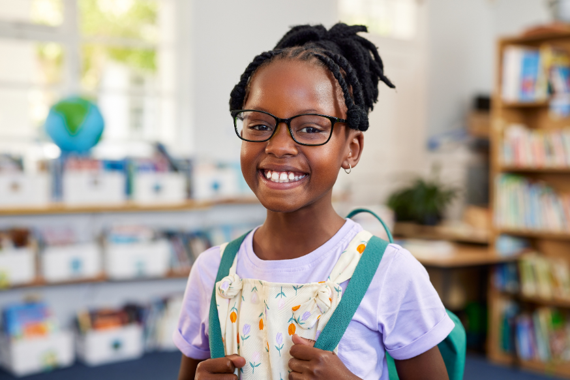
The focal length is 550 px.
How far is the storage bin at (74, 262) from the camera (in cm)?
330.7
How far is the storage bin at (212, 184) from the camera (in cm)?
378.3
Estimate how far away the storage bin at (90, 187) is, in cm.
338.9
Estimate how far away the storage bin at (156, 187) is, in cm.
359.8
